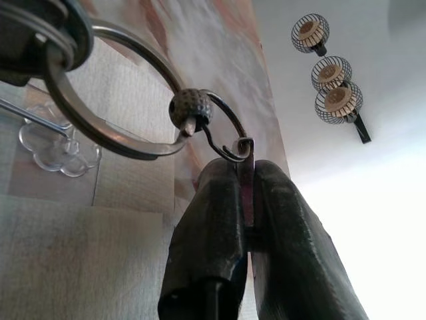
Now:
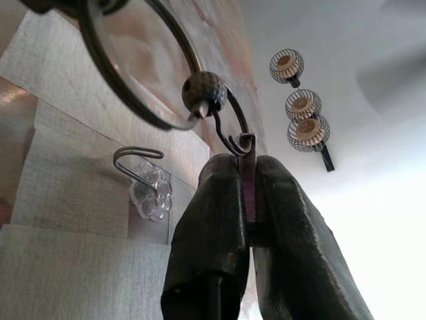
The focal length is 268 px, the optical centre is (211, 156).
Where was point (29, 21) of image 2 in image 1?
out of view
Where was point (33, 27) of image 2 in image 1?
out of view
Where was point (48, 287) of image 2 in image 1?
out of view
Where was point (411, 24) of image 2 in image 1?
out of view
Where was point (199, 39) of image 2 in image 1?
out of view
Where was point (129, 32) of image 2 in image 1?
out of view
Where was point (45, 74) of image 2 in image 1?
out of view
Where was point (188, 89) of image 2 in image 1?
on the gripper
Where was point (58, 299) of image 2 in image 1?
out of view
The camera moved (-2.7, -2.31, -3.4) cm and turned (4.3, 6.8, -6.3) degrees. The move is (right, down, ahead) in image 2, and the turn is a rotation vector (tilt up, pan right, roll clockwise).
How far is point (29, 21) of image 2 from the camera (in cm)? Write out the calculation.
Match in image 1: out of view, so can't triangulate
Depth by eye ~ 9.2 cm
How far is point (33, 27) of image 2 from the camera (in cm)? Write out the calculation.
Match in image 1: out of view, so can't triangulate
Depth by eye ~ 9.2 cm
